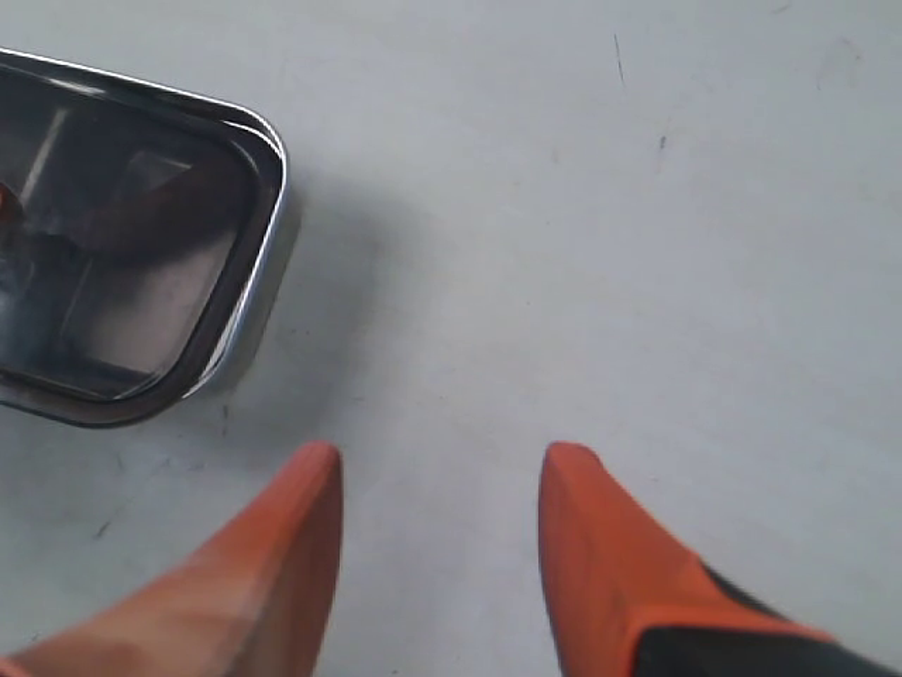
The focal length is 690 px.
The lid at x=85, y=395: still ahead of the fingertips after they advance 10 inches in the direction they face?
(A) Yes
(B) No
(B) No

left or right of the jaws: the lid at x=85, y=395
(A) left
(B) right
(A) left

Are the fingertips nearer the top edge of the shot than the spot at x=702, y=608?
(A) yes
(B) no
(A) yes

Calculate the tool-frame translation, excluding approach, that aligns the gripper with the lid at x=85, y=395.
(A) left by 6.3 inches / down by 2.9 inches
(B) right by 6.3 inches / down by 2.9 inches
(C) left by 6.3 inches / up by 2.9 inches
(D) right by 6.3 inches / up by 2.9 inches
(A) left by 6.3 inches / down by 2.9 inches

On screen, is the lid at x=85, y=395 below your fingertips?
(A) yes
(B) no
(B) no

